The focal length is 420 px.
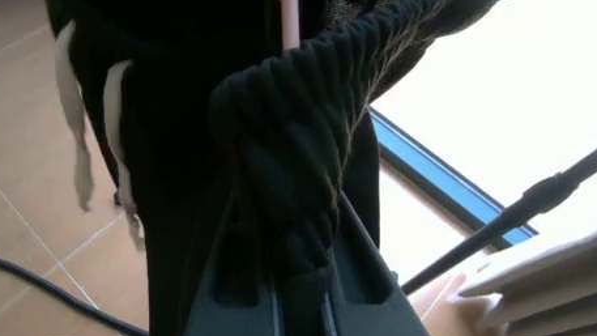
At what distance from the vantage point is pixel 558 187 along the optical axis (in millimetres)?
463

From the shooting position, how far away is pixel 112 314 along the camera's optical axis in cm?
108.6

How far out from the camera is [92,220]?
47.00 inches

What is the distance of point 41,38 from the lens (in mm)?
1503

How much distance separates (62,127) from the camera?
1.338 m

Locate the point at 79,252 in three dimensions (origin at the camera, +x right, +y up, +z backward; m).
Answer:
(-0.637, -0.245, -1.141)

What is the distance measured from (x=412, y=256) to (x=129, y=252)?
2.697 ft

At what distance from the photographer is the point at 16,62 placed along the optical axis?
1.431m

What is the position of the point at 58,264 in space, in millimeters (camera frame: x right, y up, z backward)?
(-687, -275, -1115)

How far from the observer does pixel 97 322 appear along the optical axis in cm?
106.7

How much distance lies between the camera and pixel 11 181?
47.62 inches

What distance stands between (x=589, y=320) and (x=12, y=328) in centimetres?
142.5

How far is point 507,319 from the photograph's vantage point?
117.6cm

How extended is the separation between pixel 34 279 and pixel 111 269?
8.44 inches

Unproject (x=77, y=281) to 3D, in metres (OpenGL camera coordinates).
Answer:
(-0.623, -0.319, -1.104)
